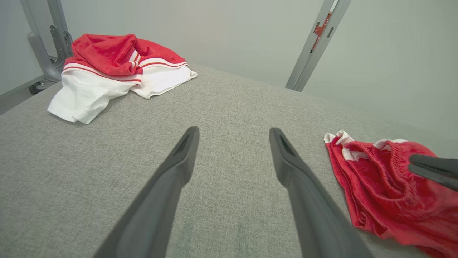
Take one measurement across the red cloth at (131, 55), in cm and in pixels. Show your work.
Real span ≈ 19.3 cm
Edge pixels: (74, 54), (179, 56)
Apparent span = √((179 − 74)² + (56 − 54)²) = 105 px
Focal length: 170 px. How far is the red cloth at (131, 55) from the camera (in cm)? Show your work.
Distance = focal length × real span ÷ apparent span = 170 × 19.3 ÷ 105 = 31.2 cm
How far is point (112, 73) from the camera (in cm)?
26.3
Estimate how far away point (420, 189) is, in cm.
19.2
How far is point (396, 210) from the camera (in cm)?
17.3
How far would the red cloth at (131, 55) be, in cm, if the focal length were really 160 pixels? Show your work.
Distance = focal length × real span ÷ apparent span = 160 × 19.3 ÷ 105 = 29.4 cm
